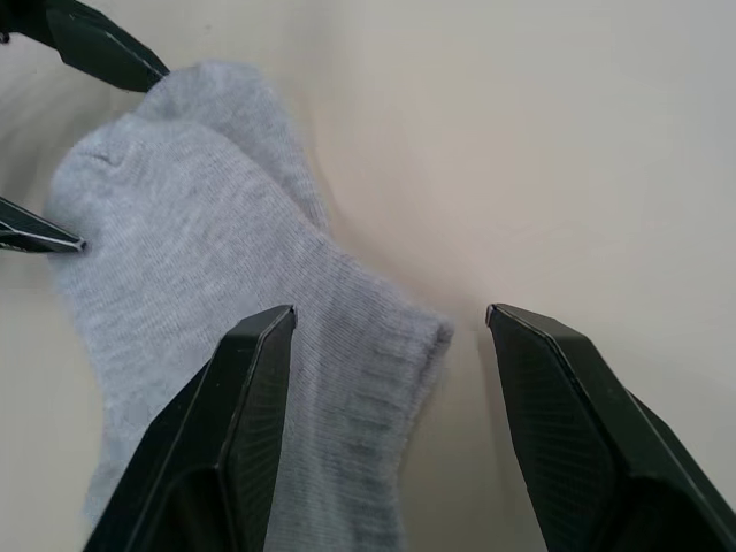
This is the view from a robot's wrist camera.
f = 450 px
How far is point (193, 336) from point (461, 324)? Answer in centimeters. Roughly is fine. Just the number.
7
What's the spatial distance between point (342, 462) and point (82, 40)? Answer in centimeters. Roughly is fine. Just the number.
18
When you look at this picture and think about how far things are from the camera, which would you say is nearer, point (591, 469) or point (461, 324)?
point (591, 469)
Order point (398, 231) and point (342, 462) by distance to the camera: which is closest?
point (342, 462)
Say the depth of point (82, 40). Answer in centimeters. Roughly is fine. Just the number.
17
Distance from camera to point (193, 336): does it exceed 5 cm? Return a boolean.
true
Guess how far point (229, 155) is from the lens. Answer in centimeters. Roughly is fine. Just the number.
13
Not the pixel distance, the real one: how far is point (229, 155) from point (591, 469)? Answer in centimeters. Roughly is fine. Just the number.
12
